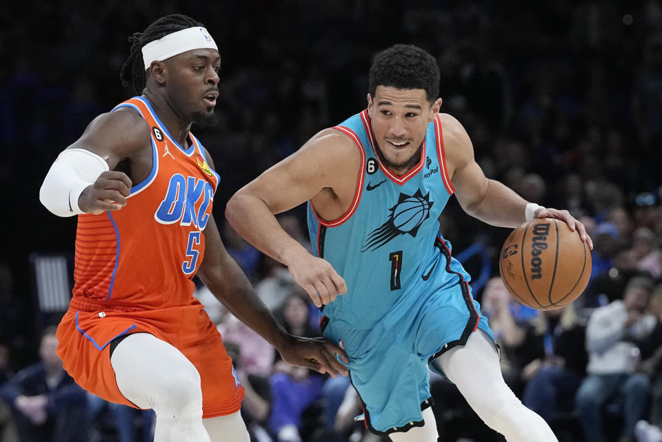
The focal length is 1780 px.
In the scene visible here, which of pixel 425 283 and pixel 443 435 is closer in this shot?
pixel 425 283

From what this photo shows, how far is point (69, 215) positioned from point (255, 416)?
25.3 ft

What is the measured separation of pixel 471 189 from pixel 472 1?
15749mm

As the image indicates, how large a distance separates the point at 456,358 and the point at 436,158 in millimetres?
1047

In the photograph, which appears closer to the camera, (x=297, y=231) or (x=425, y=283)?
(x=425, y=283)

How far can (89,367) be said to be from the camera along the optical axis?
6.99 meters

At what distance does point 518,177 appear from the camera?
17.6 metres

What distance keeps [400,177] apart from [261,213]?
0.80m

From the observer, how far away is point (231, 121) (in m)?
21.3

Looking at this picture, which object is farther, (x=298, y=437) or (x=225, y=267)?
(x=298, y=437)

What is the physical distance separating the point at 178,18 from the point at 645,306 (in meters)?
7.09

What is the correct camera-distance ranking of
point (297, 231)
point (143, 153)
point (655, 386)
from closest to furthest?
point (143, 153) → point (655, 386) → point (297, 231)

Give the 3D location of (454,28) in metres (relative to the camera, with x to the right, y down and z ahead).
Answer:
(1.60, -2.48, 23.03)

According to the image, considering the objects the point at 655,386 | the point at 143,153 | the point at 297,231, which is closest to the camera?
the point at 143,153

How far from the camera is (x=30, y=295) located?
18453mm

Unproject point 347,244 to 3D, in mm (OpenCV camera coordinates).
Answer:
(72, 106, 7922)

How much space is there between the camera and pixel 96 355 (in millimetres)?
6879

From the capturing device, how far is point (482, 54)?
2089cm

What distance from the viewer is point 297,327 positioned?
14.7m

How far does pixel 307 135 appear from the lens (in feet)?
67.1

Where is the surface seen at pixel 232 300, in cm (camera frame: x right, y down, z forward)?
(-46, 37, 830)

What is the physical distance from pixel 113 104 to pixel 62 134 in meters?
0.82

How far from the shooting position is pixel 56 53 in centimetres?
2170
